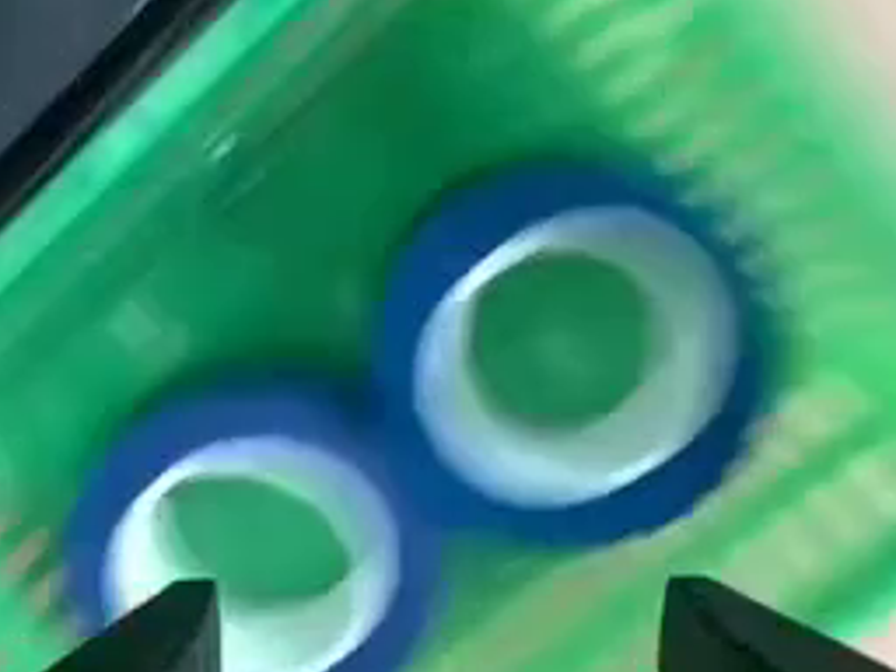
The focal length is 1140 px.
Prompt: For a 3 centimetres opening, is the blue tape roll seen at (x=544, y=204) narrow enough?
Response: No

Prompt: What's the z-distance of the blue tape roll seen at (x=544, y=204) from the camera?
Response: Around 6.4 inches.

